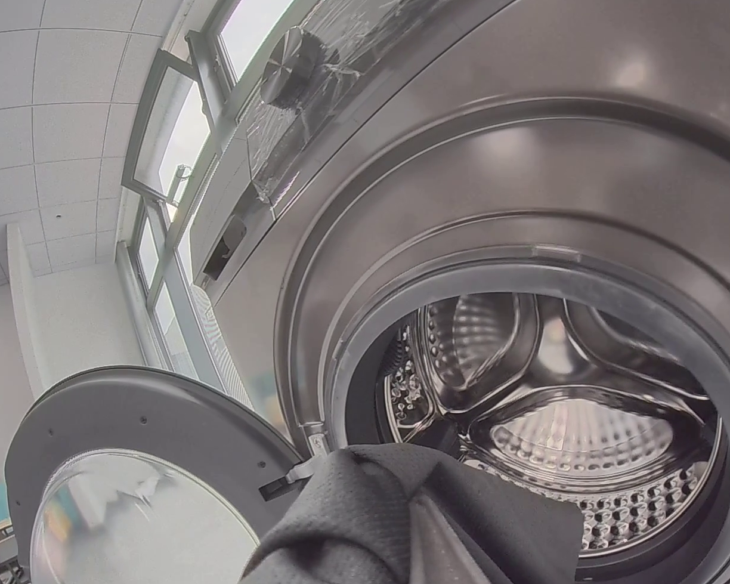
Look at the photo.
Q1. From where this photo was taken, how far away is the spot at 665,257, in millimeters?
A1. about 97mm

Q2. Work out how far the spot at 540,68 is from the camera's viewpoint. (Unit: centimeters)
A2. about 10.9cm

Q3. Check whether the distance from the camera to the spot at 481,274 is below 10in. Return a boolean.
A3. true

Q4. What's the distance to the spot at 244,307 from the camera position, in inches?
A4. about 12.5in

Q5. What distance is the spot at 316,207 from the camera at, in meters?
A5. about 0.216m

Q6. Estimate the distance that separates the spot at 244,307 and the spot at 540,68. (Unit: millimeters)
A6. about 313mm

